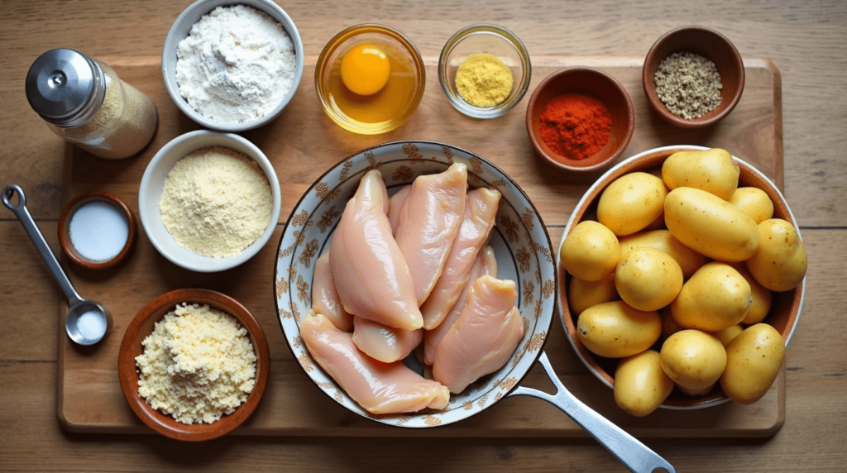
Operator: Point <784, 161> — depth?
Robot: 63.4 centimeters.
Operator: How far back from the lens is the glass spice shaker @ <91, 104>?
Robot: Roughly 53.7 centimeters.
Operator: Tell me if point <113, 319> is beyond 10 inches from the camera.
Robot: yep
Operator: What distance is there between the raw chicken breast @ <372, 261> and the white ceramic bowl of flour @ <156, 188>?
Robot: Approximately 21.5 centimeters.
